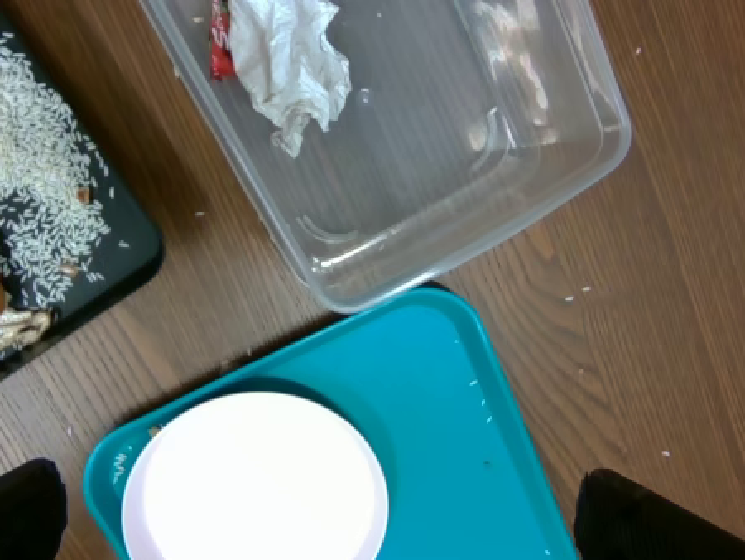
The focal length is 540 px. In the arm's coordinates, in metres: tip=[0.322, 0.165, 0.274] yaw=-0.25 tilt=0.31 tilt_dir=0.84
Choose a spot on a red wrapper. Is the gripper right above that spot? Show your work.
Red wrapper: pixel (224, 72)
Where the gripper would land: (262, 277)
Offset right in the image: about -0.022 m
Offset up in the image: about 0.127 m
Image right, in the arm's axes = (cos(yaw), sin(yaw)) = (cos(-0.25), sin(-0.25)) = (0.969, -0.247)
Image up, in the arm's axes = (-sin(yaw), cos(yaw)) = (0.247, 0.969)
Move = offset right * image right + offset up * image up = -0.022 * (0.969, -0.247) + 0.127 * (0.247, 0.969) = (0.010, 0.128) m
Goal = tip + move = (0.322, 0.165) + (0.010, 0.128) = (0.332, 0.293) m
Length of the move = sqrt(0.010^2 + 0.128^2) = 0.128 m
Lined up (within 0.02 m)? 0.128 >= 0.02, so no
